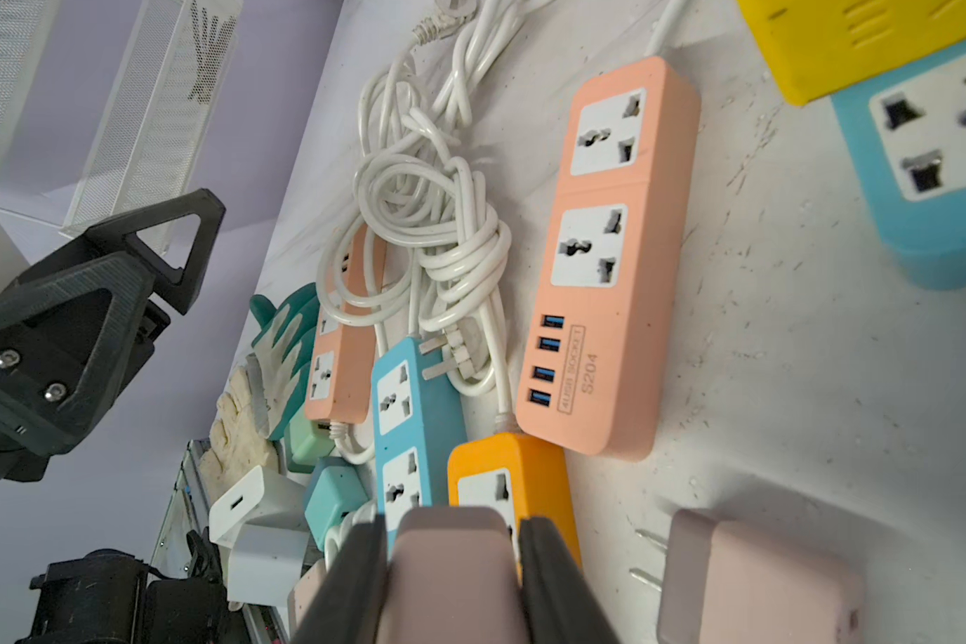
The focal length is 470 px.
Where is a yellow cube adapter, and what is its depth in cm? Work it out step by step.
Pixel: (505, 472)
Opposite edges: (448, 469), (571, 505)
Apparent span = sqrt((571 - 448)^2 + (505 - 469)^2) = 128 px
Physical span ≈ 5.9 cm
Depth = focal length * physical span / apparent span = 470 * 5.9 / 128 = 21.7 cm
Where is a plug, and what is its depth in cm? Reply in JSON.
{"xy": [762, 605], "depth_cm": 13.1}
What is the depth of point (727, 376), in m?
0.178
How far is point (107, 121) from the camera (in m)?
0.601
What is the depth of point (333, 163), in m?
0.584
